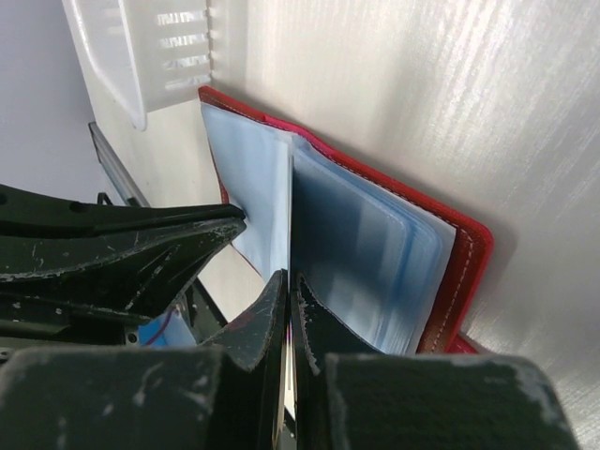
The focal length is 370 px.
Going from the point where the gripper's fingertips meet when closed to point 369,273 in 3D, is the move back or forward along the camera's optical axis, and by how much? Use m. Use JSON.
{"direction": "back", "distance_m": 0.024}

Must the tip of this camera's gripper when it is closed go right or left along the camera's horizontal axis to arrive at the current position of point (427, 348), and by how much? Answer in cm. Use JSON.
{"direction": "right", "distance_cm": 4.6}

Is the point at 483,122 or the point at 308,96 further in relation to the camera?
the point at 308,96

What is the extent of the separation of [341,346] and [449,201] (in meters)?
0.05

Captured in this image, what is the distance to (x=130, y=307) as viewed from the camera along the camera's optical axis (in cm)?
20.2

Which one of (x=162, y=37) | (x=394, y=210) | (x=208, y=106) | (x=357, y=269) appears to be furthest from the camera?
(x=208, y=106)

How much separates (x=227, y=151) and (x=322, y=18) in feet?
0.28

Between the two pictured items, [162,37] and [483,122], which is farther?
[162,37]

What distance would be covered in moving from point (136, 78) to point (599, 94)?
0.524ft

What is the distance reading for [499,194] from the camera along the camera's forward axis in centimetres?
8.8

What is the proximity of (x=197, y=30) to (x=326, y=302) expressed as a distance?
0.14m

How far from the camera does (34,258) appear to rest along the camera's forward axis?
0.16m

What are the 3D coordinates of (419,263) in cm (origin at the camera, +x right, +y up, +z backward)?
(3.4, -1.0, -10.4)

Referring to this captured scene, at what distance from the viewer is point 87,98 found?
603 mm

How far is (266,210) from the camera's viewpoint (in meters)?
0.17

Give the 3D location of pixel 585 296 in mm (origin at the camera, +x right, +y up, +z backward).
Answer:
(63, -15, -80)

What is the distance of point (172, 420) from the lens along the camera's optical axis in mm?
30

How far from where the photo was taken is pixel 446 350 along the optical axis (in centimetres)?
11.5

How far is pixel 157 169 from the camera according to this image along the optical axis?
13.84 inches

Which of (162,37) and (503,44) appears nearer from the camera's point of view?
(503,44)

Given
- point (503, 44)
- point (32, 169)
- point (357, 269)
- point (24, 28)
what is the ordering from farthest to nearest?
1. point (32, 169)
2. point (24, 28)
3. point (357, 269)
4. point (503, 44)

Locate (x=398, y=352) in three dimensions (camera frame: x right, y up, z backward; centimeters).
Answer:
(3.4, -4.3, -12.7)

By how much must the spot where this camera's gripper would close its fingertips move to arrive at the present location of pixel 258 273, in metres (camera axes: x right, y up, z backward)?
(-0.021, -0.007, -0.073)

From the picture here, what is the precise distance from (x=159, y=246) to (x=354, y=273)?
0.10 m

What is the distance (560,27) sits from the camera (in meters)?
0.07

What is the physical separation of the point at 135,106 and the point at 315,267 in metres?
0.12

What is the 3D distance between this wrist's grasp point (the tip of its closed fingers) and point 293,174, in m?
0.04
